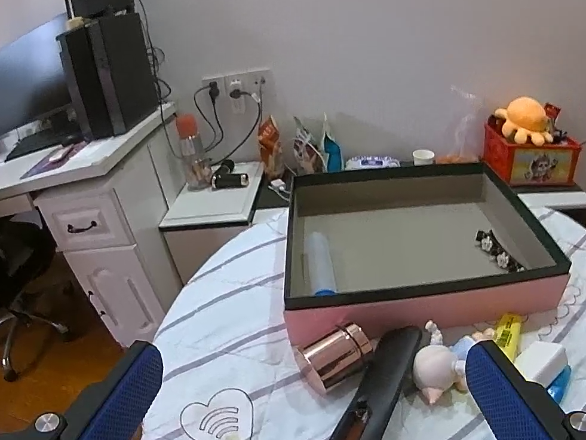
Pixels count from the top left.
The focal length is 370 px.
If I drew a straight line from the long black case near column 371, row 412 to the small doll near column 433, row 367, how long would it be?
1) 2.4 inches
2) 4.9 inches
1)
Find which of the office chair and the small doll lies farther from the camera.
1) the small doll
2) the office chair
2)
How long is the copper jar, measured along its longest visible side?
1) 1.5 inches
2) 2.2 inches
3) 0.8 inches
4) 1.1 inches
2)
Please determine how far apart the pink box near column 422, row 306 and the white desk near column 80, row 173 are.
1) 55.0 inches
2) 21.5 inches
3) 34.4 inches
3)
